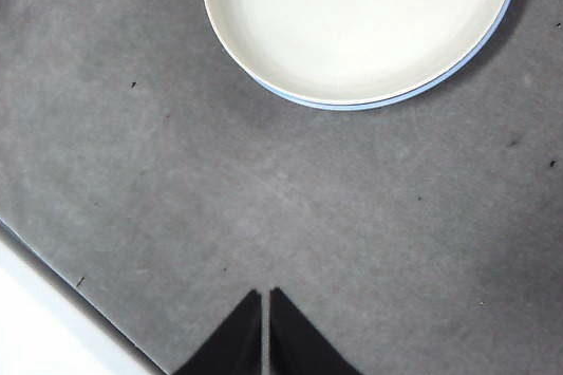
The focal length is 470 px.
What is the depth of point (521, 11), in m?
0.311
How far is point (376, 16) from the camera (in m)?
0.331
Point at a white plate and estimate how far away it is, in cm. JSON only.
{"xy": [342, 23], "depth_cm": 33.7}
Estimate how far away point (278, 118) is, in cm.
34.3
